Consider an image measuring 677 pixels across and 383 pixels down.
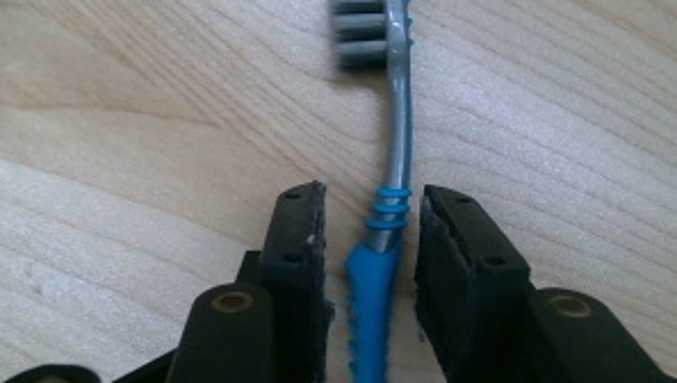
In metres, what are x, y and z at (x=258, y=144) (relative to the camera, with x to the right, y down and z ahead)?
(-0.019, -0.011, 0.117)

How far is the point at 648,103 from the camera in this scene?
4.79 inches

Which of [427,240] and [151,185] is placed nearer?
[427,240]

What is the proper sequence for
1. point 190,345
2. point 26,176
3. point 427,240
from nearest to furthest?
point 190,345 < point 427,240 < point 26,176

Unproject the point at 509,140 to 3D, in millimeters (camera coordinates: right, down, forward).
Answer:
(41, -12, 120)

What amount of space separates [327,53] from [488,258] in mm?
67

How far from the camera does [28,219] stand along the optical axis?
0.11 meters

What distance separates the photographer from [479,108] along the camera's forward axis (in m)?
0.12

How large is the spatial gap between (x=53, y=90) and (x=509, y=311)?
11.0cm

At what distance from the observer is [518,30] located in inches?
4.80

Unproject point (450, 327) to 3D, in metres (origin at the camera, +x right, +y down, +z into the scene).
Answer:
(0.018, 0.022, 0.080)

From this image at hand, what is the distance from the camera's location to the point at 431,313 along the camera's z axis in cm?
9.4

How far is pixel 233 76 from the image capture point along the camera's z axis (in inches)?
4.65

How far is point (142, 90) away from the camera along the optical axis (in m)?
0.12

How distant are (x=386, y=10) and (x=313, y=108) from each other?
1.07 inches

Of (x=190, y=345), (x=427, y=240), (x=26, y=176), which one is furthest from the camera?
(x=26, y=176)

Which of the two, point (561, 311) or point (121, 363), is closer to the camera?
point (561, 311)

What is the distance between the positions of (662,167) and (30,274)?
152 mm

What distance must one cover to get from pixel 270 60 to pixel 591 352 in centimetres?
9.1

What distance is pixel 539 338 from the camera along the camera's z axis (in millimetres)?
66

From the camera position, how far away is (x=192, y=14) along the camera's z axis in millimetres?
119

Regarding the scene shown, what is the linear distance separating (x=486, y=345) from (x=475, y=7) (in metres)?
0.08
